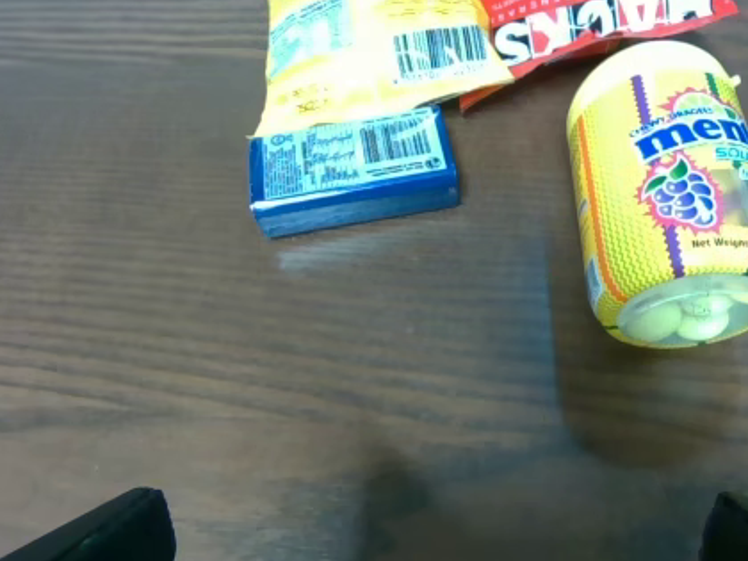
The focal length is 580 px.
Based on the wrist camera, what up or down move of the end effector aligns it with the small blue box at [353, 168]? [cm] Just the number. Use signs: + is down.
-2.7
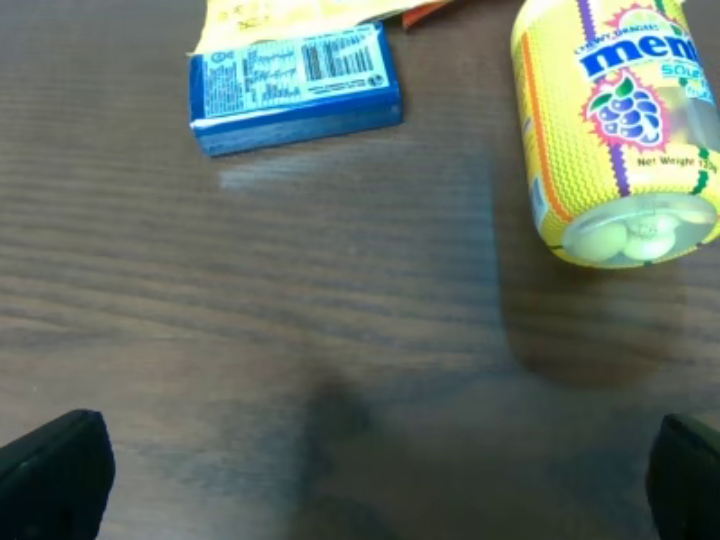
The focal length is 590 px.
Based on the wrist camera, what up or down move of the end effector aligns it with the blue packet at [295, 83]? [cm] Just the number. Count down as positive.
-2.7
